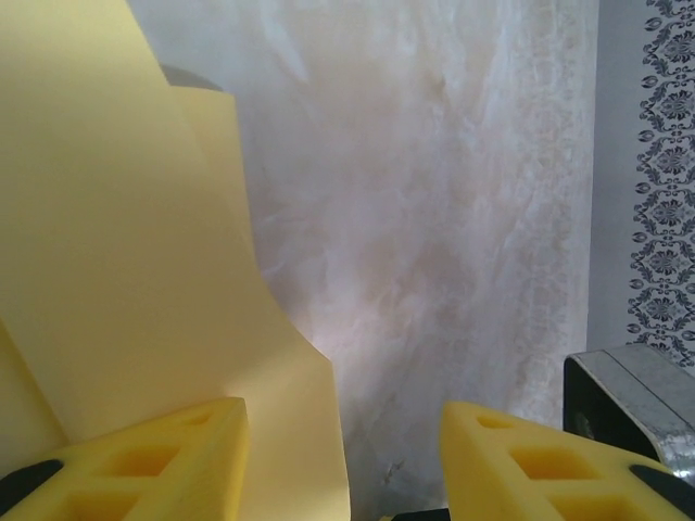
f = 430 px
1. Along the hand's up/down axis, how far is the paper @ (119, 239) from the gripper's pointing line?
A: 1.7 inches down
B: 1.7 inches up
B
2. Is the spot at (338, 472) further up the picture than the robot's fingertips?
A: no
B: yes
A
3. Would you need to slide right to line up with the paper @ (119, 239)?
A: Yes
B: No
B
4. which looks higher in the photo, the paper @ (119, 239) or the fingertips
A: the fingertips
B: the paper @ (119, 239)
B
